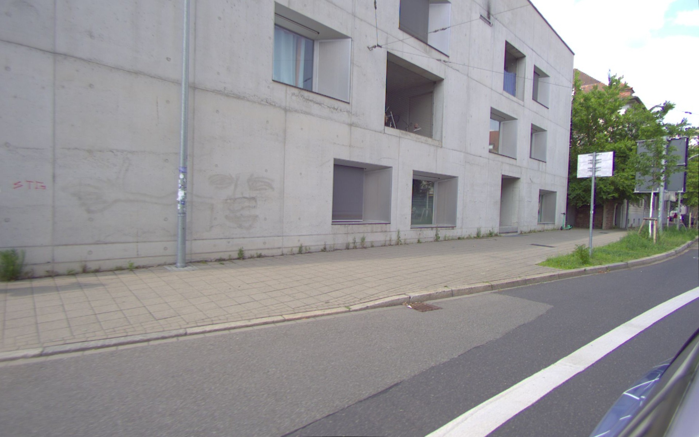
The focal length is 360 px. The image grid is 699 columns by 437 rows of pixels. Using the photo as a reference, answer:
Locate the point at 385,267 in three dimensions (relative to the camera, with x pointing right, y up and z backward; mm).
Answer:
(961, -1193, -8484)

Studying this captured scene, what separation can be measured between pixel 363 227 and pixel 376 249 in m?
0.91

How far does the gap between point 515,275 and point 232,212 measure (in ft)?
22.2

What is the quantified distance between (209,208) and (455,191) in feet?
35.6

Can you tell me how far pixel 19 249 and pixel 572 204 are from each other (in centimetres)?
3255

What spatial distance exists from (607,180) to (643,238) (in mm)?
13112

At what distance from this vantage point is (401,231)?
13.2m

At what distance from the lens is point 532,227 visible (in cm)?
2151

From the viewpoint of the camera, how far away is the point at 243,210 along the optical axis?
8902mm

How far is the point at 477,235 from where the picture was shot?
55.4 feet

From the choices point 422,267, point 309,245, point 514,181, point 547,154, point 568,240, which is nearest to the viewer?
point 422,267

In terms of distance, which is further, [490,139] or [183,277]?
[490,139]

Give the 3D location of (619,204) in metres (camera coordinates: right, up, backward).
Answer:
(24.07, 0.81, -31.63)

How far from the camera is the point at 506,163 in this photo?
18761 millimetres

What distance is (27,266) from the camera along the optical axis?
6215 mm

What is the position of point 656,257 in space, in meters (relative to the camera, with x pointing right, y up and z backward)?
(10.71, -1.44, -12.42)

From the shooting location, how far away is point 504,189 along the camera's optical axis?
823 inches

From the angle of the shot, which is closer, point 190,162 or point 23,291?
point 23,291

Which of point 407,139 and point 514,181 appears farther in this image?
point 514,181

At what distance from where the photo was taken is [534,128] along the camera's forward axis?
72.5ft

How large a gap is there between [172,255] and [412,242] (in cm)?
829

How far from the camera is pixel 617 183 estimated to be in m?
25.9

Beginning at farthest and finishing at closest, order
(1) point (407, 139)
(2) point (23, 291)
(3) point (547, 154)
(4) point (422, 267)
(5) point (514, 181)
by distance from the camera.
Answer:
(3) point (547, 154)
(5) point (514, 181)
(1) point (407, 139)
(4) point (422, 267)
(2) point (23, 291)
